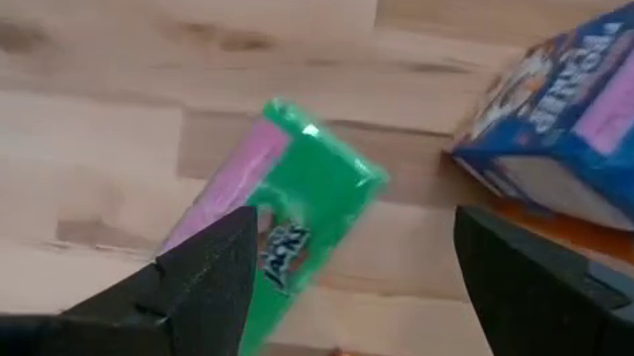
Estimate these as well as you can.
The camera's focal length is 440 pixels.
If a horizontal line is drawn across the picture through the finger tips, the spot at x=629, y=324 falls below it.
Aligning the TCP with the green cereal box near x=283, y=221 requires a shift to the left.
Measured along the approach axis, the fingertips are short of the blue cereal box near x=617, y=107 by 0.032 metres.
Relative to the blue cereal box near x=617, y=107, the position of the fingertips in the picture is lower.
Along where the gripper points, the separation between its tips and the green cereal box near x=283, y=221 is 0.017 metres.
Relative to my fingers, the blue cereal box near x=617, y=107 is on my right.
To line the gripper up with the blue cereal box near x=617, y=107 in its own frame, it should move 0.079 metres right and 0.021 metres up.
